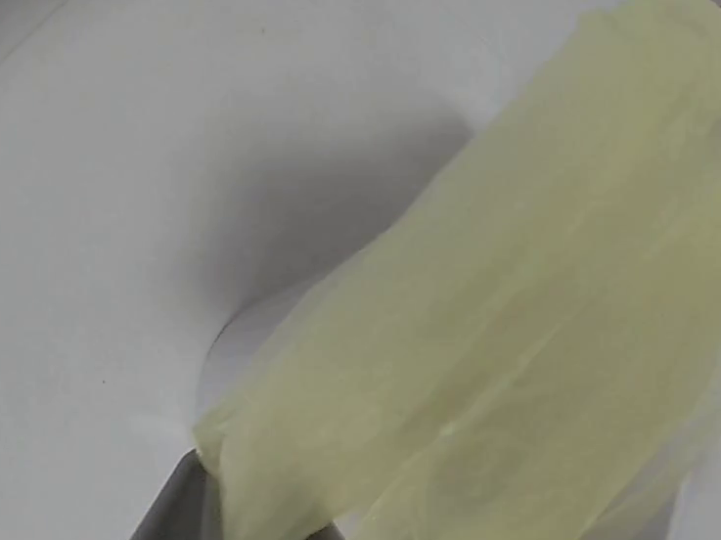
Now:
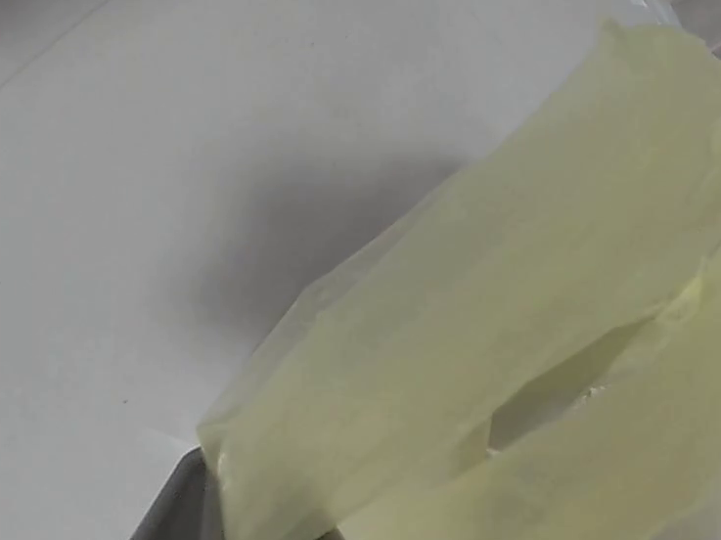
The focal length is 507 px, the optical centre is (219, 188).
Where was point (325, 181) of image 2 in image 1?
[282, 160]
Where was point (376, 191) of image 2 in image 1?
[333, 166]
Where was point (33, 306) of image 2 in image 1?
[11, 299]
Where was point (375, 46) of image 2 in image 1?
[325, 27]
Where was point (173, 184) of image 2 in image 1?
[135, 174]
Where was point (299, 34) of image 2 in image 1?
[250, 22]
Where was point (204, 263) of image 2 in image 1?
[170, 247]
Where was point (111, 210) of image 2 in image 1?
[77, 204]
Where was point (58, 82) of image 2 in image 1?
[19, 87]
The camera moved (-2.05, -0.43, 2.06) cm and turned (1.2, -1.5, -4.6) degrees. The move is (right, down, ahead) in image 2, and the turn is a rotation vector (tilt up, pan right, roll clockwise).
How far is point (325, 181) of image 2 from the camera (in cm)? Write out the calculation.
Match in image 1: (282, 160)
Lens distortion: small
Without the rotation = (282, 160) rotated by (-1.2, 1.5, 4.6) degrees = (297, 176)
Disparity in x = 297 − 325 = -28 px
Pixels from centre = 297 − 219 = 78 px
Depth = (focal length × move right − pixels from centre × move ahead) / disparity = (507 × (-2.05) − 78 × 2.06) / (-28) = (-1039.35 − 160.68) / (-28) = -1200.03 / (-28) = 42.9 cm
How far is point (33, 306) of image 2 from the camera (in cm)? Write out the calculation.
Match in image 1: (11, 299)
Lens distortion: too large to triangulate
Depth by eye ≈ 31.2 cm
